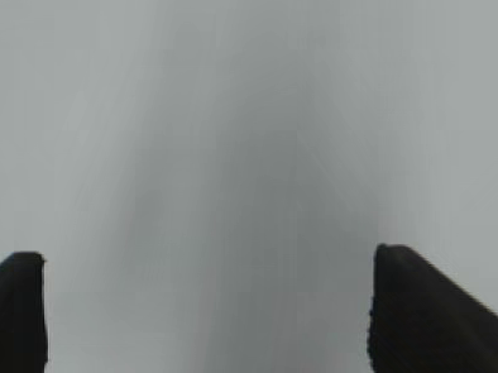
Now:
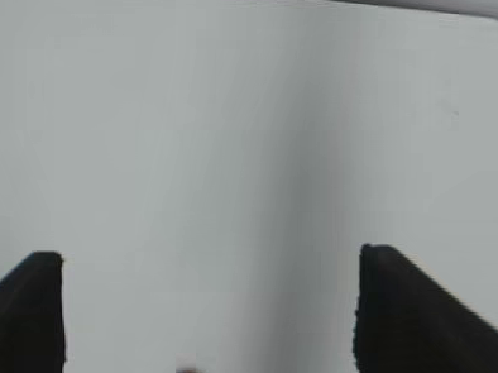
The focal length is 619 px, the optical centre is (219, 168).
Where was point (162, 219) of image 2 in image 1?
[66, 275]
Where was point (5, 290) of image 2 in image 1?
on the gripper
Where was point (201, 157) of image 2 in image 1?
[143, 170]
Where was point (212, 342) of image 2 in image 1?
out of view
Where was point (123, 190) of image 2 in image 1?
out of view
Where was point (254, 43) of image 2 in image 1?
out of view
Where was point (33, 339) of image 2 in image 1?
on the gripper
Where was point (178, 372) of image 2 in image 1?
out of view
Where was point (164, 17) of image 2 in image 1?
out of view
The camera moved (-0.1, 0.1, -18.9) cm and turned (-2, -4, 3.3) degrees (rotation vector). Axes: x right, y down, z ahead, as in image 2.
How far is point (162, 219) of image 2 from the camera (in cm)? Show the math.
In image 1: (66, 275)
Lens distortion: small
Corrected for the turn = (66, 275) rotated by (2, 4, -3.3) degrees = (117, 259)
Shift in x = 117 − 162 = -45 px
Pixels from centre = 117 − 219 = -102 px
Depth = (focal length × move right − pixels from centre × move ahead) / shift = (619 × (-0.1) − (-102) × (-18.9)) / (-45) = (-61.9 − 1927.8) / (-45) = -1989.7 / (-45) = 44.2 cm
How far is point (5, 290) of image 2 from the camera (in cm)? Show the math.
In image 1: it moves with the camera, so can't triangulate
Depth by eye ≈ 9.9 cm
